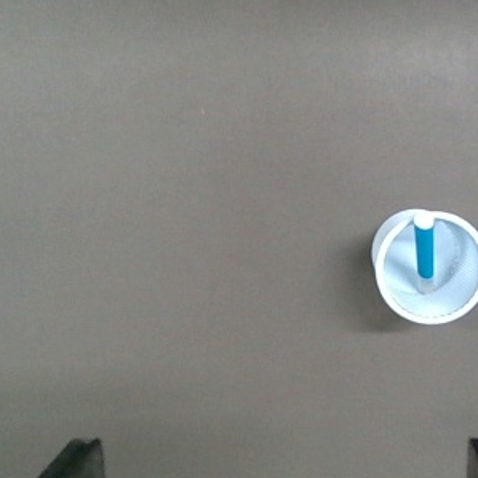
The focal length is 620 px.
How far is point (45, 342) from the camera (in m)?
0.588
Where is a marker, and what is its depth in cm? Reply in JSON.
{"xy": [422, 253], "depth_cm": 51.7}
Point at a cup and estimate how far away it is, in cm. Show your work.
Position in the image: (464, 283)
Edge pixels: (430, 211), (430, 325)
Apparent size = 325 - 211 = 114 px
Physical size: about 9.5 cm
Depth = focal length * physical size / apparent size = 620 * 9.5 / 114 = 51.7 cm
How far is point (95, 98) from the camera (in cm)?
56.6
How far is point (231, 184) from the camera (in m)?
0.577
